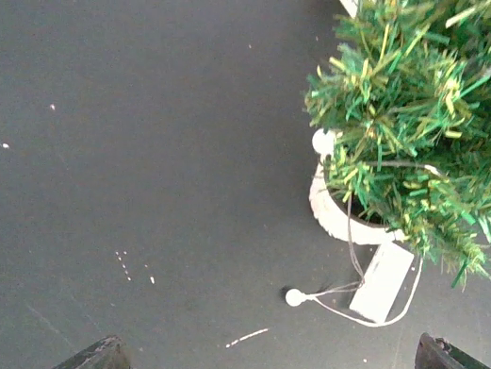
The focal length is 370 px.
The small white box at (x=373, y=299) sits 14 in from the camera.
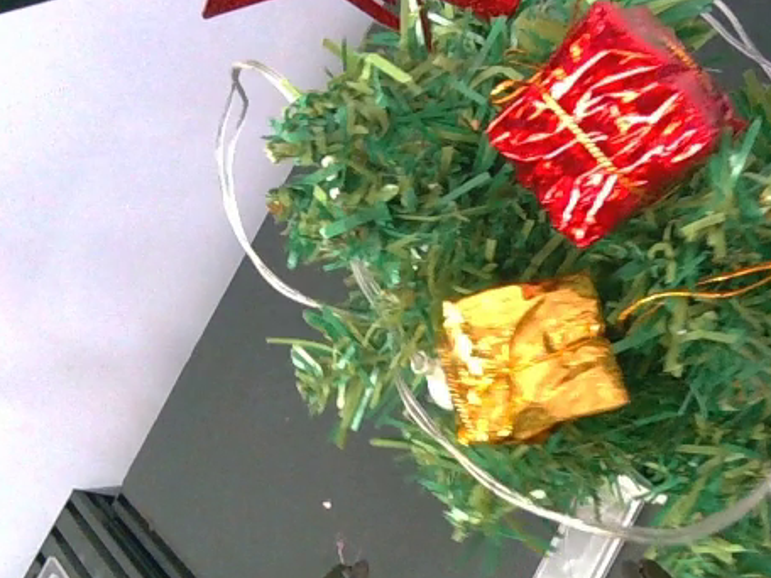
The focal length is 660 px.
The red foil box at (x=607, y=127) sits 5 in from the camera.
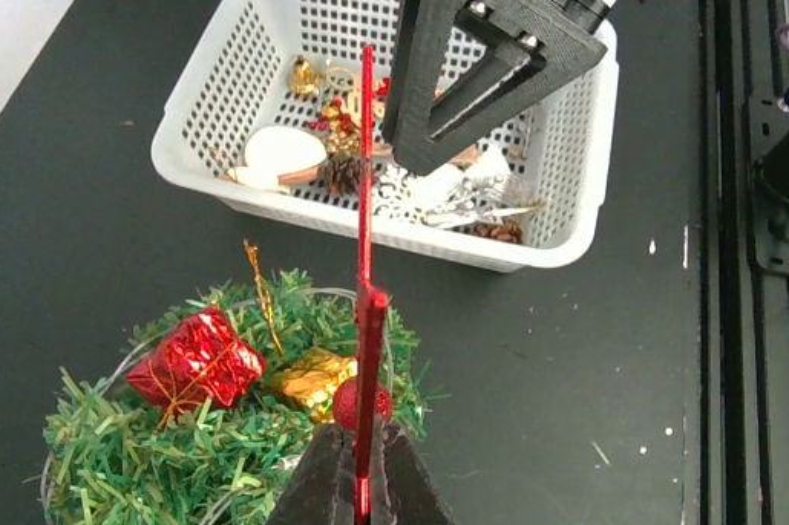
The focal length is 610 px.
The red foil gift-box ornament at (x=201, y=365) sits 9 in from the camera.
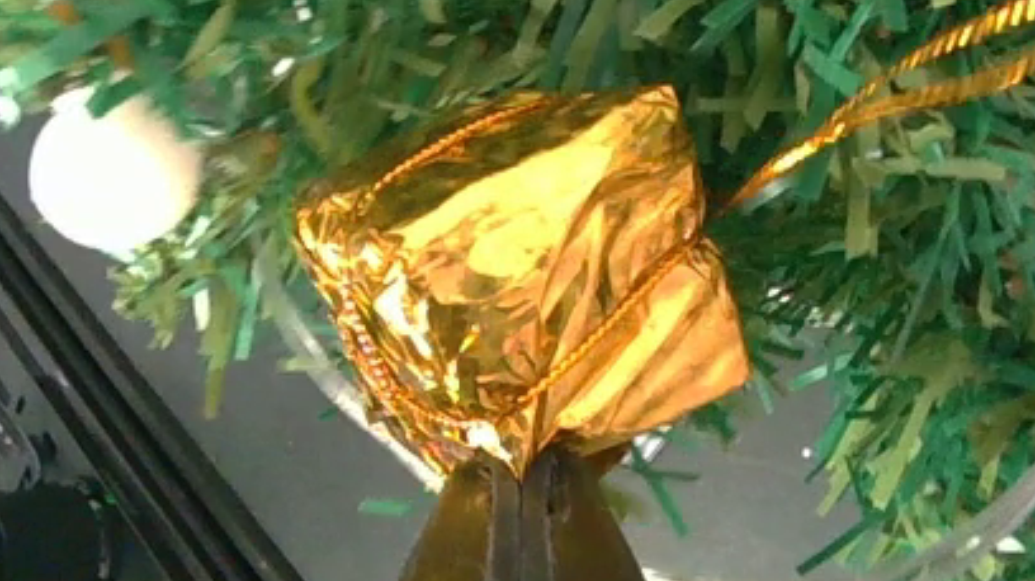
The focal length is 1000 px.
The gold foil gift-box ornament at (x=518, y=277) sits 3 in from the camera.
